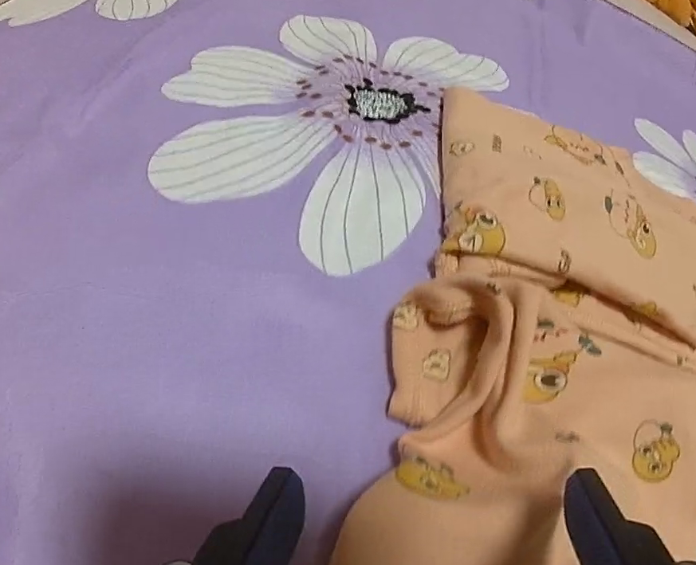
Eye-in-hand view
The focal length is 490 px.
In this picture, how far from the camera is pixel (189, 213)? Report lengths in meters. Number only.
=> 0.197
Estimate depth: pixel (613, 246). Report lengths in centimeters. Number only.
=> 24.3
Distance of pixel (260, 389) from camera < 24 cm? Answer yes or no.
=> Yes
